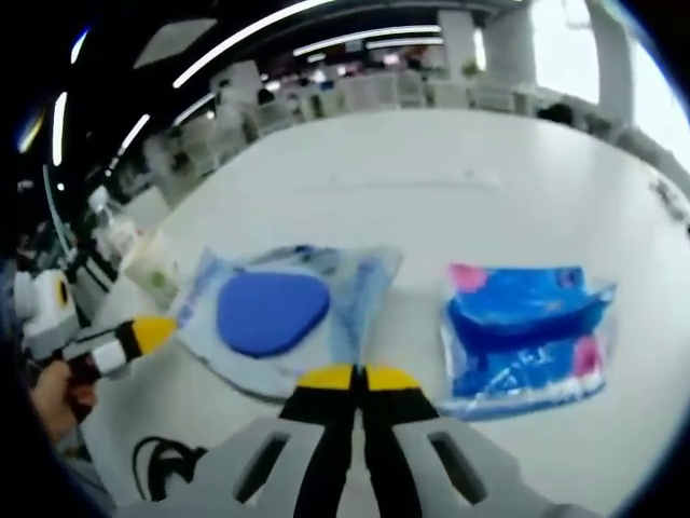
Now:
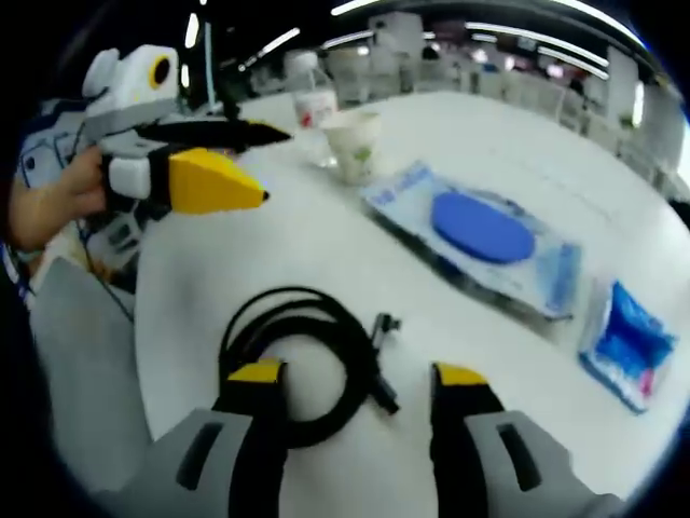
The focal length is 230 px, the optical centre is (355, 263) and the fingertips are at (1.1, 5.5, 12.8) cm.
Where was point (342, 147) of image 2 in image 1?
[140, 280]
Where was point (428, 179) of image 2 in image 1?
[218, 270]
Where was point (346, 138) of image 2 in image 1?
[137, 273]
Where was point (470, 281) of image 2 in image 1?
[254, 393]
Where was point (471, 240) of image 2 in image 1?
[251, 336]
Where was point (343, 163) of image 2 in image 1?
[151, 292]
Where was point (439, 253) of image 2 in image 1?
[219, 370]
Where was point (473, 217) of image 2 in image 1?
[254, 300]
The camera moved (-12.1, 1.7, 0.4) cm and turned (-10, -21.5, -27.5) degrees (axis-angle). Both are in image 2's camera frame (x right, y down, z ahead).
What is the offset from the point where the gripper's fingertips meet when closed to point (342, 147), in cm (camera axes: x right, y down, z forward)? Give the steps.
Match in image 1: (140, 280)
Lens distortion: too large to triangulate
Depth ≈ 22.7 cm
Right of the camera ≈ -1.4 cm
Down from the camera ≈ -12.7 cm
From the fingertips = (right, down, depth) − fingertips = (-1.4, -12.7, 22.7) − (1.1, 5.5, 12.8) = (-2.5, -18.2, 9.9) cm
Between the fingers? no
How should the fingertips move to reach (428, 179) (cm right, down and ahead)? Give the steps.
Match in image 1: (218, 270)
Lens distortion: too large to triangulate
Depth ≈ 23.7 cm
Right of the camera ≈ 8.2 cm
Down from the camera ≈ -9.4 cm
From the fingertips = (right, down, depth) − fingertips = (8.2, -9.4, 23.7) − (1.1, 5.5, 12.8) = (7.1, -14.9, 10.9) cm
Between the fingers? no
